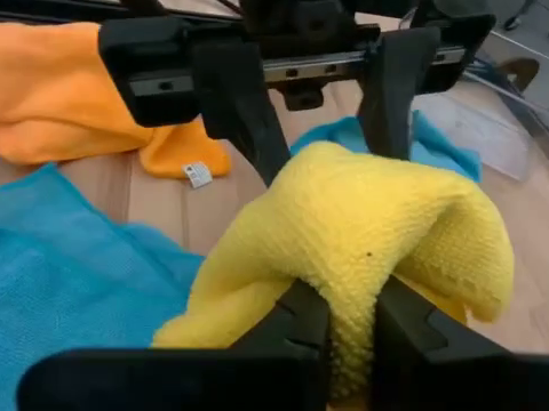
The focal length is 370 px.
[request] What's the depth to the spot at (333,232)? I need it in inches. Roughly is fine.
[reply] Approx. 3 inches.
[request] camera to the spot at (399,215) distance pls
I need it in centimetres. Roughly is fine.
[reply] Approx. 9 centimetres.
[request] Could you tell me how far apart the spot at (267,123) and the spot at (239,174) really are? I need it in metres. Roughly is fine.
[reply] Approx. 0.21 metres.
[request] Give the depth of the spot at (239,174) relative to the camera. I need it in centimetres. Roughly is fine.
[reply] Approx. 37 centimetres.
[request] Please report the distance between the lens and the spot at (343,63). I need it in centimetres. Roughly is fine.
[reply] Approx. 19 centimetres.
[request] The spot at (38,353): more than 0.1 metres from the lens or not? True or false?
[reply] True.
